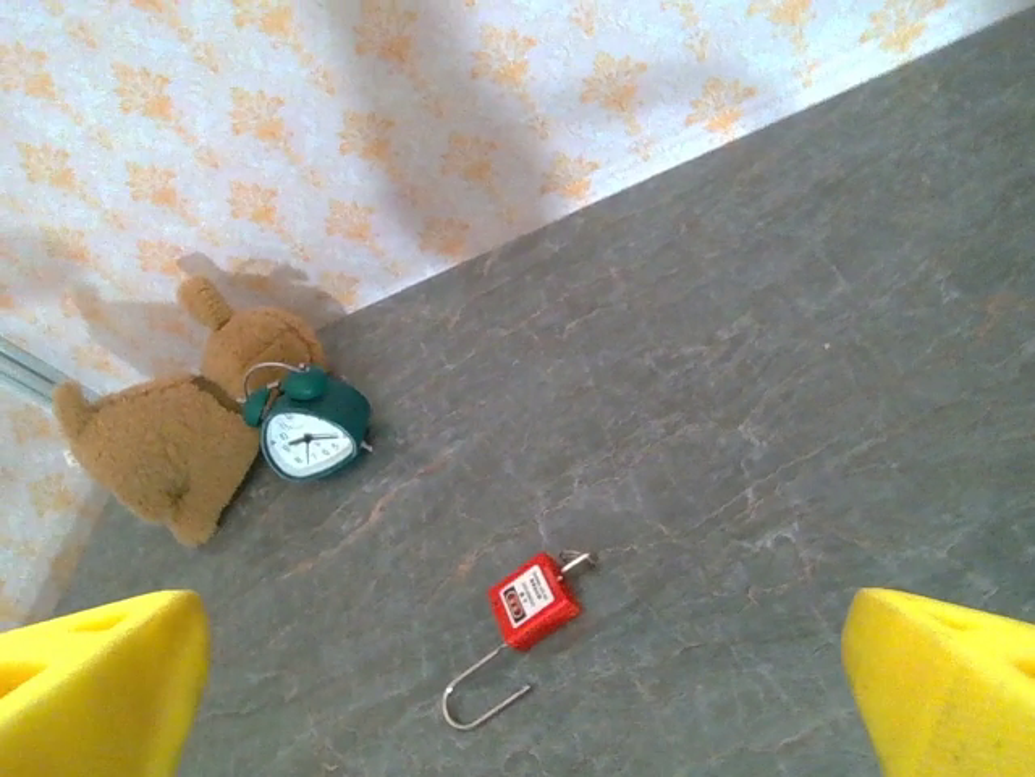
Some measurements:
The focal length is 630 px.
A curtain drawn across the picture starting from the right side would cover which first, the dark green alarm clock at pixel (311, 416) or the padlock at pixel (534, 602)?
Answer: the padlock
From the camera's view, which of the two is not the leftmost: the brown plush toy at pixel (167, 444) or the padlock at pixel (534, 602)?
Answer: the padlock
Which way, left or right, should you tell someone standing behind the camera and facing the same way to turn so the brown plush toy at pixel (167, 444) is straight ahead?
Answer: left
If the items were listed from top to bottom as they appear in the image, would the brown plush toy at pixel (167, 444) come before the padlock at pixel (534, 602)?
Answer: yes
One statement says the dark green alarm clock at pixel (311, 416) is right of the image centre; another says it is left. Which should be accepted, the first or the second?
Answer: the second
Subtracting the camera distance of the brown plush toy at pixel (167, 444) from that of the padlock at pixel (534, 602), is the result positive or negative?
Answer: negative
